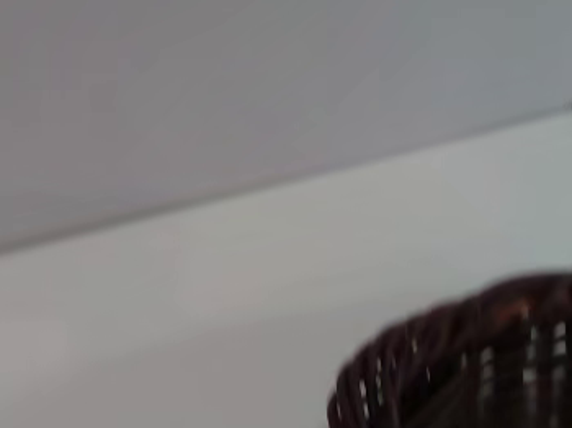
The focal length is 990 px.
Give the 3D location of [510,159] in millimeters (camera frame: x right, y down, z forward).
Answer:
(127, -31, 580)

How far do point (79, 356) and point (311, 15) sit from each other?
8.06 inches

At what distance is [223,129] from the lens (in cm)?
52.8

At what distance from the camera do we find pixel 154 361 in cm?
47.4

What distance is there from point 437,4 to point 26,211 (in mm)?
239

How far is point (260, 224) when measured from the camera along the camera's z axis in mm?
546

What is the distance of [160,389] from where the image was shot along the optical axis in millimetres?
461

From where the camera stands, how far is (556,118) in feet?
2.00

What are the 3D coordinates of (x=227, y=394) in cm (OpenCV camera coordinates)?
(-2.7, 8.4, 45.8)

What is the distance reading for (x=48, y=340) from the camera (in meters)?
0.49

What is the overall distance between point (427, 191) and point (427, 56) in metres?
0.07

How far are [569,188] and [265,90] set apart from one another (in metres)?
0.17

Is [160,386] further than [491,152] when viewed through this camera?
No

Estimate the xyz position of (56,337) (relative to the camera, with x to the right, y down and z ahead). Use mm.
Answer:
(-114, 62, 487)

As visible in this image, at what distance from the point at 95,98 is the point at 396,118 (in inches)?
6.98

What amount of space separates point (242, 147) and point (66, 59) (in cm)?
11.6

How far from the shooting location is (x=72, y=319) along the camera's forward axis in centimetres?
49.6

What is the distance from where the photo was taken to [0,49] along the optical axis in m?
0.45

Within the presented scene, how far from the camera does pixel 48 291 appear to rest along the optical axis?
51.1 cm
